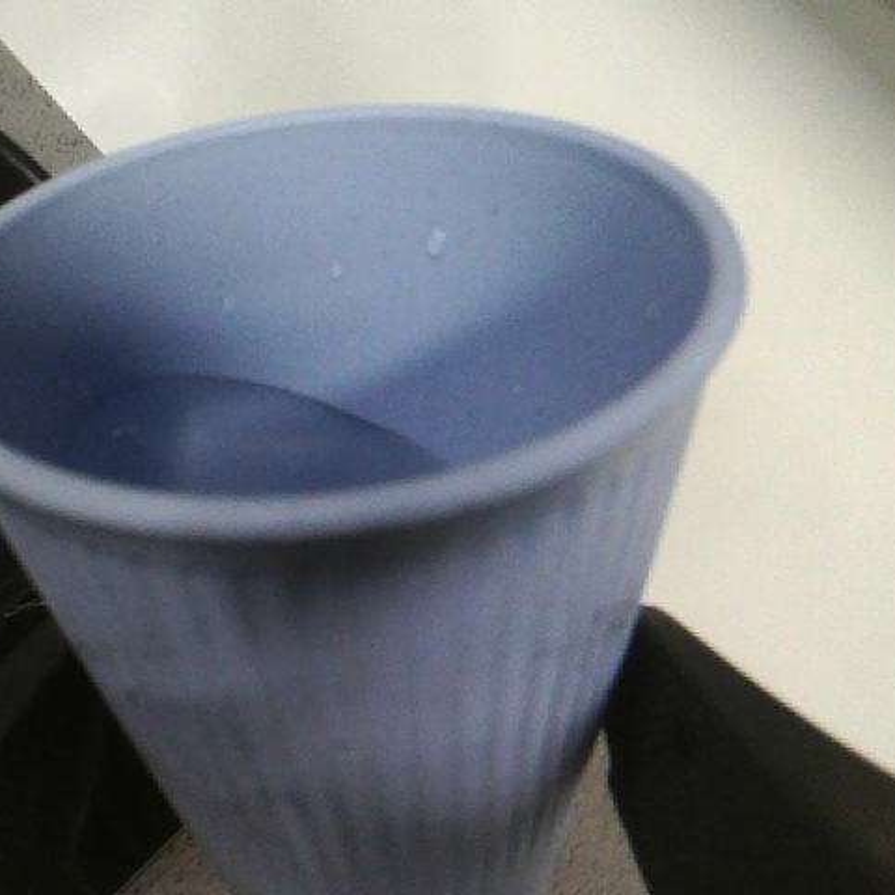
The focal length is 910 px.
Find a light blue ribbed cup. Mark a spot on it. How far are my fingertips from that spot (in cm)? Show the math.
Where the fingertips would meet: at (368, 676), depth: about 11.7 cm
Light blue ribbed cup: at (358, 675), depth: about 6.8 cm
Ahead = object depth - fingertip depth = 6.8 - 11.7 = -4.9 cm
Right of the fingertips: about -0.1 cm
Down from the fingertips: about -1.4 cm
Total distance = sqrt(ahead^2 + right^2 + down^2) = sqrt((-4.9)^2 + (-0.1)^2 + (-1.4)^2) = 5.1 cm
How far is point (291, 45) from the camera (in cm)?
40.2
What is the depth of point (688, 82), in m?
0.333
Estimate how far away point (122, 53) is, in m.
0.452
